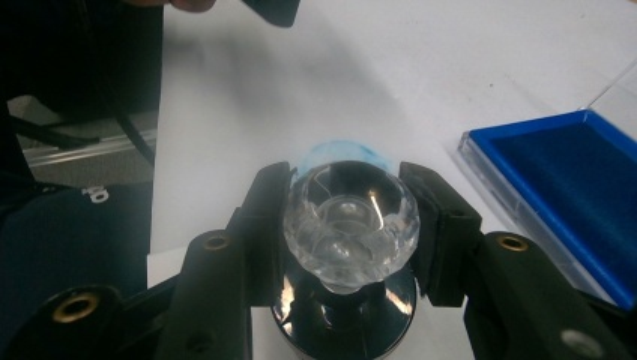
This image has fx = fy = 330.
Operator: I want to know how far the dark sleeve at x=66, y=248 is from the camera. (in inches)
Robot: 7.6 in
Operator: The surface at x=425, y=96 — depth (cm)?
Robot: 23.7 cm
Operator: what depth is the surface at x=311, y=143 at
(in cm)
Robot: 20.4 cm
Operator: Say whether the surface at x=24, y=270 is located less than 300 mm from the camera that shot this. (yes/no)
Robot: Yes
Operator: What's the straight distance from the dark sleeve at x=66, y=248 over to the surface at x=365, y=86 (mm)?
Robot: 223 mm
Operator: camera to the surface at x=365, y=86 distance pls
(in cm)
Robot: 24.6 cm
